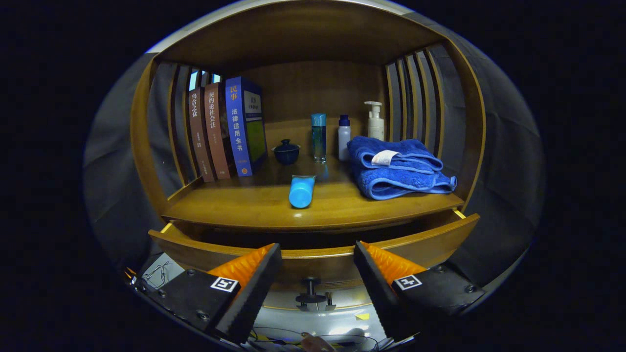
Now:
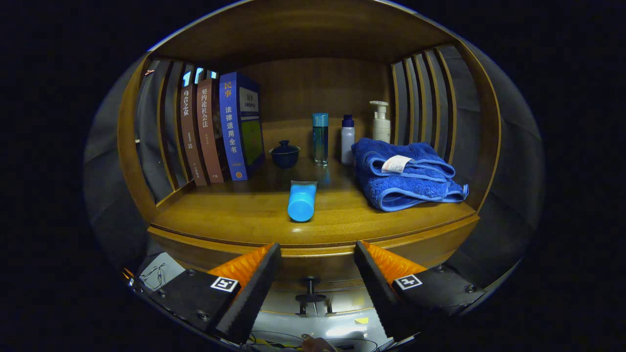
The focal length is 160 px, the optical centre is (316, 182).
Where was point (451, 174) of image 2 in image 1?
[439, 167]
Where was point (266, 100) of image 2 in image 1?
[268, 103]
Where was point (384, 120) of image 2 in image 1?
[378, 119]
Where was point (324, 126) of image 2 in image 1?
[322, 126]
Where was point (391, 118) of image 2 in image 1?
[386, 117]
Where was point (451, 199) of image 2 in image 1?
[439, 190]
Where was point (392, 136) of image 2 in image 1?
[387, 134]
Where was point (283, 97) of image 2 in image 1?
[284, 99]
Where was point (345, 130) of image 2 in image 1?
[342, 129]
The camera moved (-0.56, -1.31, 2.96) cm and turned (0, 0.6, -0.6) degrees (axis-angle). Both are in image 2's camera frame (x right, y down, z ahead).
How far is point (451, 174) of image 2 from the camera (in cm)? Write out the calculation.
Match in image 1: (439, 167)
Lens distortion: too large to triangulate
Estimated depth ≈ 18.9 cm
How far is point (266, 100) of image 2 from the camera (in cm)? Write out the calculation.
Match in image 1: (268, 103)
Lens distortion: too large to triangulate
Estimated depth ≈ 39.0 cm
